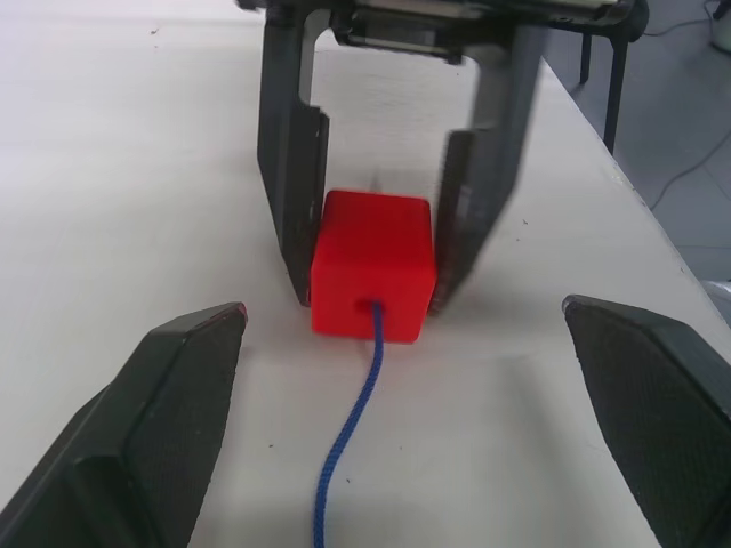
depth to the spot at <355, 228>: 0.110 m
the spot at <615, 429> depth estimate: 0.080 m
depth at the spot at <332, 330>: 0.112 m
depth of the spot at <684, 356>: 0.066 m
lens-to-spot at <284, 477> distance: 0.093 m
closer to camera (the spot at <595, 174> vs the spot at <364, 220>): the spot at <364, 220>
